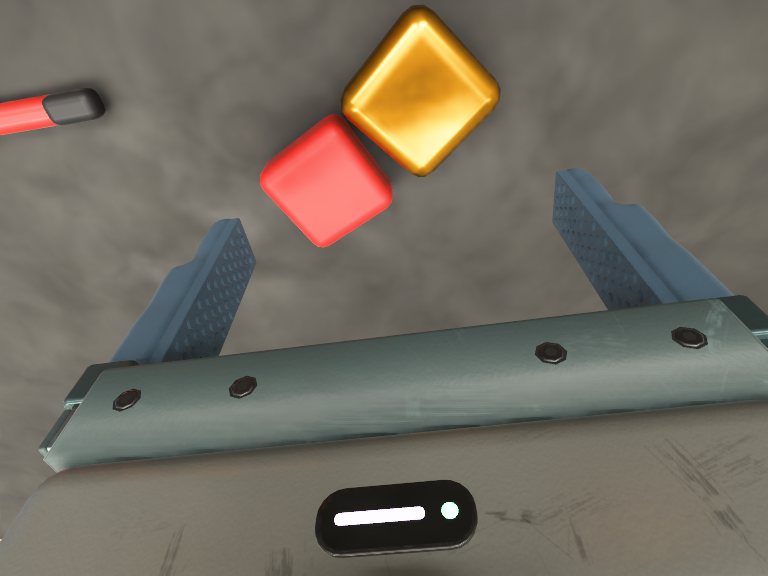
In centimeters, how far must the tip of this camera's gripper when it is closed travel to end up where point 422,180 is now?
5.8

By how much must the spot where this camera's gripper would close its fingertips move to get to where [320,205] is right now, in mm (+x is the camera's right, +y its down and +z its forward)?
(-32, -11, 33)

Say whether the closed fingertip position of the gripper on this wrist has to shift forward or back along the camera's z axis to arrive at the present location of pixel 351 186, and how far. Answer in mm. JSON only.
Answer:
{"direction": "forward", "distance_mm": 28}

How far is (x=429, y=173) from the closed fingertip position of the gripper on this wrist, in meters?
0.042

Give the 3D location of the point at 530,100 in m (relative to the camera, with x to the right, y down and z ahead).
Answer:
(0.062, -0.080, 0.190)

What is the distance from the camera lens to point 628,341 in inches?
2.74

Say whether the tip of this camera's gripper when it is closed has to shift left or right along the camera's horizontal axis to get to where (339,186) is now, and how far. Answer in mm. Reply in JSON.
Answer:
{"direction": "left", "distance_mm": 23}

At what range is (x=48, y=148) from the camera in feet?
0.662

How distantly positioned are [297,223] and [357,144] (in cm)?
4.4

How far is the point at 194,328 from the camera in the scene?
120mm

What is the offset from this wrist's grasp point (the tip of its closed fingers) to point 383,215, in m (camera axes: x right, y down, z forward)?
(-0.005, -0.011, 0.060)

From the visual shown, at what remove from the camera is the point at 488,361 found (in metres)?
0.071

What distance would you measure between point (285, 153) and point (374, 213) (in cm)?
4.5

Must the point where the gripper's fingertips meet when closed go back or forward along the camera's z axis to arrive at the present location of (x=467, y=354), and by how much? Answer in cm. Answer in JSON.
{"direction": "back", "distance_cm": 8.9}

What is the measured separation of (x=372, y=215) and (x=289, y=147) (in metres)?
0.046

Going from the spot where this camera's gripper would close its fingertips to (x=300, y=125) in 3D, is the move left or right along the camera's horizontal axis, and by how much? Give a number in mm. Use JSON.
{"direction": "left", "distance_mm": 41}

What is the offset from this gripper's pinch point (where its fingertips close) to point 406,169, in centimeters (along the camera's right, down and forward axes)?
(0.5, -2.6, 2.9)

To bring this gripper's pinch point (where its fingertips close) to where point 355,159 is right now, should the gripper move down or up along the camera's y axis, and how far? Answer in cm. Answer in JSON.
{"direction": "up", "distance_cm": 2.8}

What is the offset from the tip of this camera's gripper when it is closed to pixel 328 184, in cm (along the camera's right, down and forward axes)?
(-2.8, -1.9, 2.7)

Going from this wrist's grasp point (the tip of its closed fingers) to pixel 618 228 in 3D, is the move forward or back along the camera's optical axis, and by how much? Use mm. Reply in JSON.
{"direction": "back", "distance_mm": 45}
